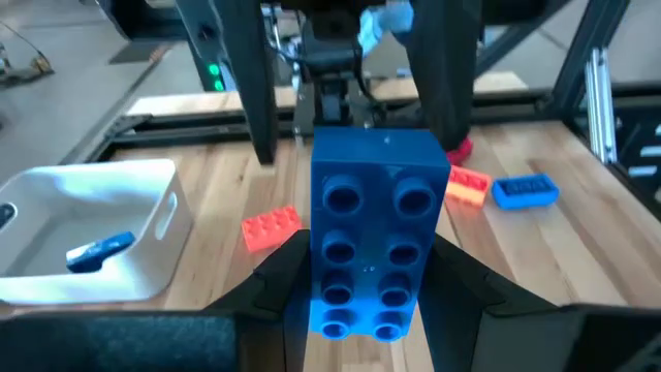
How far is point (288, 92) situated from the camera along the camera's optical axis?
0.631 meters

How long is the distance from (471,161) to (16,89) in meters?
3.712

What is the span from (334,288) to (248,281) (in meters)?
0.034

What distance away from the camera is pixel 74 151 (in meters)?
2.044

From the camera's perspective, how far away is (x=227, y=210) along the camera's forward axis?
424 millimetres

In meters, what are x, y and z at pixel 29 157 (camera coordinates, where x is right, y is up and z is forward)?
(-1.858, 0.192, 2.027)

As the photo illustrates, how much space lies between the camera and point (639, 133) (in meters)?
0.523

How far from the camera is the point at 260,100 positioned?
122 mm

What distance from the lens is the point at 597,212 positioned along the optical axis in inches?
14.88

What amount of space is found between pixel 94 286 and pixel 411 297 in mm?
332

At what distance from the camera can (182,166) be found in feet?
1.630

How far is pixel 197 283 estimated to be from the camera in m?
0.347

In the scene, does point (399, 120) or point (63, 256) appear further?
point (399, 120)

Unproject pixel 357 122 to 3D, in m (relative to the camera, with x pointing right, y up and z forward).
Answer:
(0.038, 0.100, 0.505)

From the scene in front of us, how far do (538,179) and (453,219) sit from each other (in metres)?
0.113

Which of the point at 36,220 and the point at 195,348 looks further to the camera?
the point at 36,220

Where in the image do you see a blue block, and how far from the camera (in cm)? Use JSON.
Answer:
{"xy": [371, 233], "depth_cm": 8.6}

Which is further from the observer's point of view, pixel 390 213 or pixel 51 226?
pixel 51 226
